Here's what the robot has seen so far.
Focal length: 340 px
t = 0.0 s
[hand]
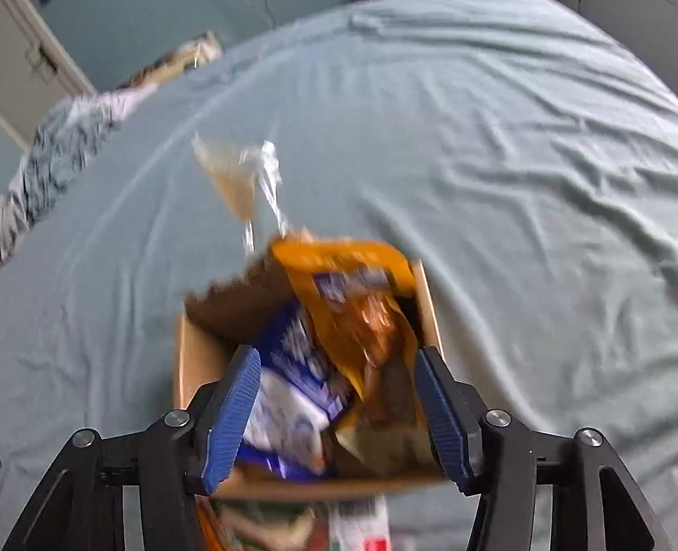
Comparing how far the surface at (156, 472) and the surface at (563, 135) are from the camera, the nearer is the surface at (156, 472).
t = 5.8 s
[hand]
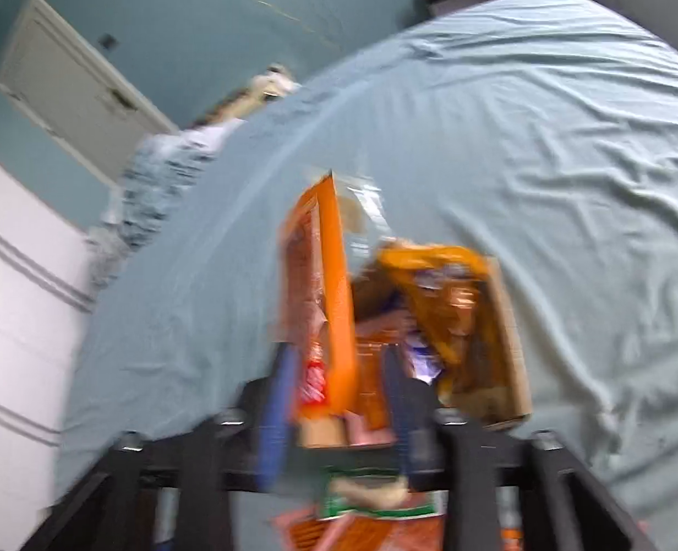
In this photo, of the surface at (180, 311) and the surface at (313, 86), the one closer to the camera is the surface at (180, 311).
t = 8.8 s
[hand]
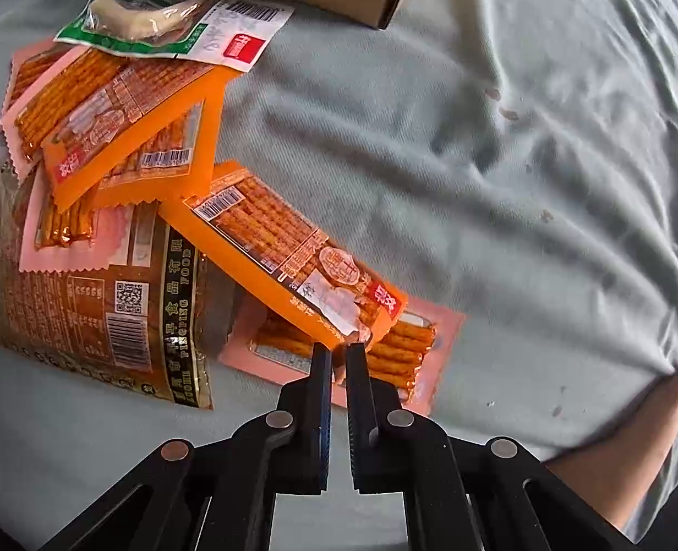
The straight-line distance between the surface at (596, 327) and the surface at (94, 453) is 30.8 cm.
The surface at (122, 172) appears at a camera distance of 11.0 cm.
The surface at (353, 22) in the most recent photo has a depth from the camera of 13.9 cm.
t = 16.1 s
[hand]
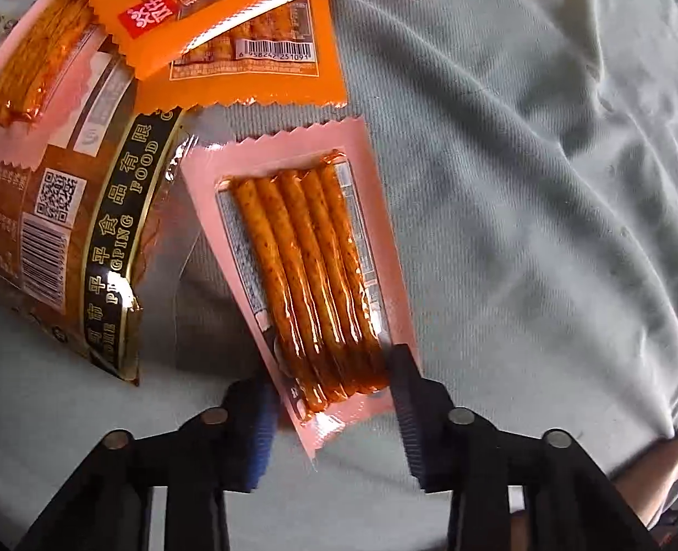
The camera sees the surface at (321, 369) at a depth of 10.1 cm.
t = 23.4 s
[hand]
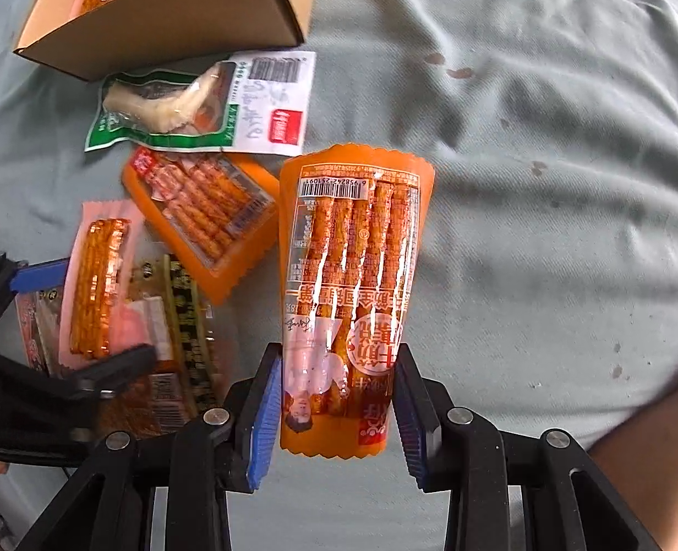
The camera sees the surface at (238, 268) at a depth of 16.1 cm.
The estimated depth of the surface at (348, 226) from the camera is 9.9 cm.
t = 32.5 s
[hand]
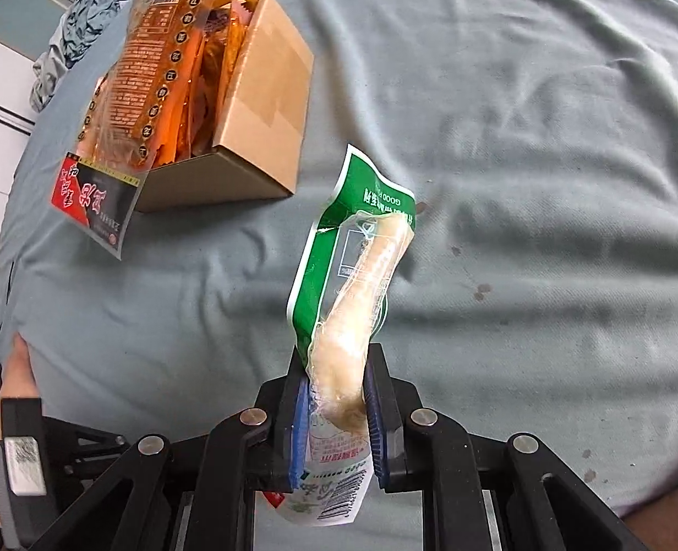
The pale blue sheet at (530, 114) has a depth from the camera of 15.8 cm.
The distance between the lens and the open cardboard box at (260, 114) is 17.6 cm.
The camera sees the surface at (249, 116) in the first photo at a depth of 45.7 cm.
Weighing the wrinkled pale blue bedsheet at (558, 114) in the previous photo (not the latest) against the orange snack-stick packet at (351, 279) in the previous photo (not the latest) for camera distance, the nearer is the orange snack-stick packet.
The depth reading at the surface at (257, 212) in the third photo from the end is 9.0 cm.
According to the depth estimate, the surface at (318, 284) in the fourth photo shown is 9.6 cm from the camera.
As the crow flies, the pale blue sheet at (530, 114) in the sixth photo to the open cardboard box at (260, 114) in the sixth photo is 15.4 cm.
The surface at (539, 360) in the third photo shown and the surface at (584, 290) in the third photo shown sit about 4.7 cm from each other.
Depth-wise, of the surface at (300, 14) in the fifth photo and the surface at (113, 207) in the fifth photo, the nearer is the surface at (300, 14) in the fifth photo.
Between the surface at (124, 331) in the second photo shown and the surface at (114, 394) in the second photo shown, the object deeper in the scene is the surface at (124, 331) in the second photo shown.
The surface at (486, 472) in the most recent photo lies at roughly 6.3 cm from the camera.
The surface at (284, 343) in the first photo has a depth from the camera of 15.4 cm.
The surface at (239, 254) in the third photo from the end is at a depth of 9.2 cm.
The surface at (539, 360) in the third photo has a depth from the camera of 15.8 cm.
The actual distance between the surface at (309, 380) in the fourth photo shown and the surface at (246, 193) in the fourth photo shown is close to 5.7 cm.
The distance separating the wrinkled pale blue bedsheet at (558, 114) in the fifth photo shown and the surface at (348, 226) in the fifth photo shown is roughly 13.8 cm.
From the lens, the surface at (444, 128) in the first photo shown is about 34.7 cm away.
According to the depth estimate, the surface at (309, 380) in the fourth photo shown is 10.1 cm from the camera.
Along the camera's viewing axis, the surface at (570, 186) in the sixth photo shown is 14.6 cm out.
